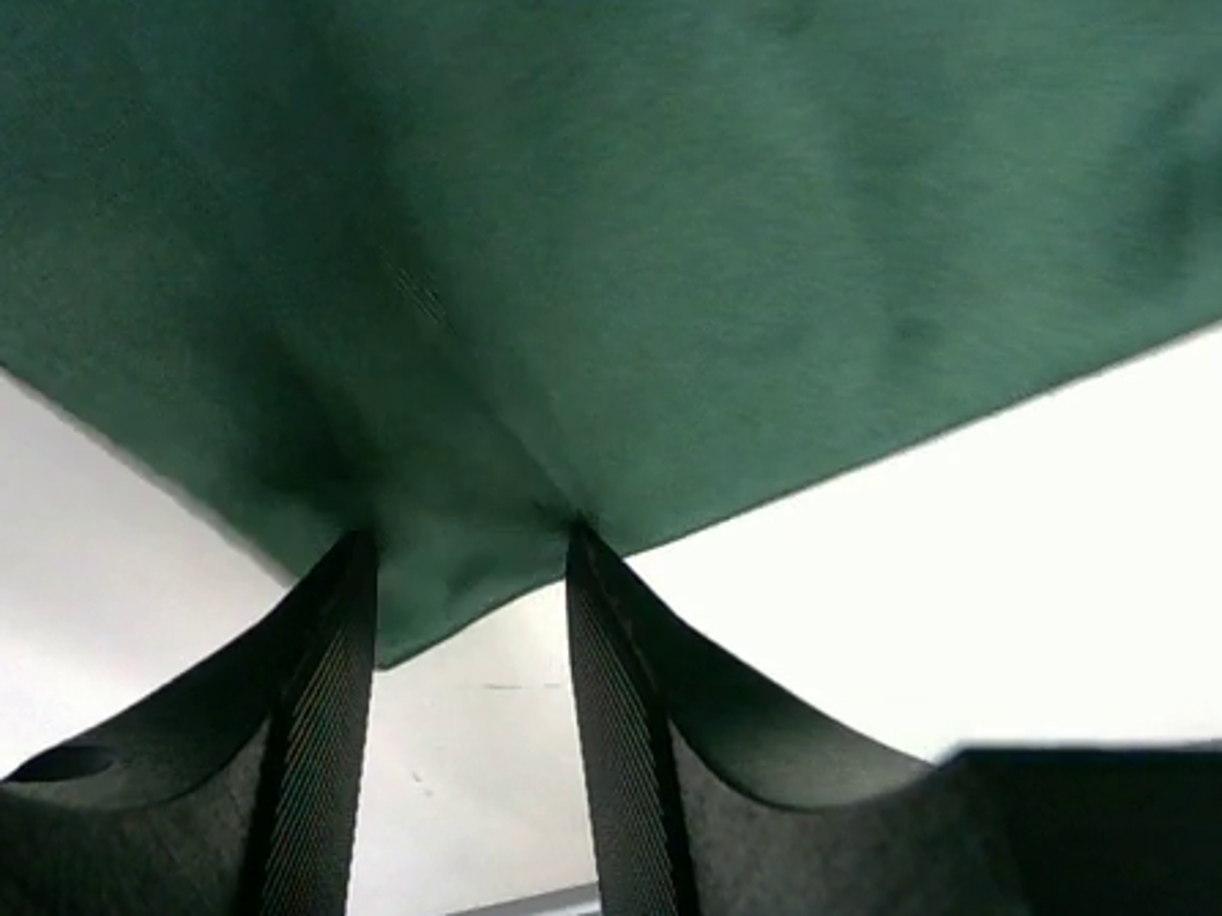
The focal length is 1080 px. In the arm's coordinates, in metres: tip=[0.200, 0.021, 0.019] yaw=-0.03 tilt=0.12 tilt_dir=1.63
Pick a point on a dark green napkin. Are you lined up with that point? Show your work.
Dark green napkin: at (463, 159)
Spot straight below the gripper: (468, 533)
Gap right in the picture ≈ 0.000 m
Gap up in the picture ≈ 0.059 m
Picture right, in the arm's axes = (cos(yaw), sin(yaw)) = (cos(-0.03), sin(-0.03)) = (1.000, -0.030)
Picture up, in the arm's axes = (-sin(yaw), cos(yaw)) = (0.030, 1.000)
Move = gap right * picture right + gap up * picture up = 0.000 * (1.000, -0.030) + 0.059 * (0.030, 1.000) = (0.002, 0.059) m
New position = tip + move = (0.200, 0.021) + (0.002, 0.059) = (0.202, 0.080) m
Length of the move = sqrt(0.002^2 + 0.059^2) = 0.059 m
Lined up (within 0.02 m)? 0.059 >= 0.02, so no
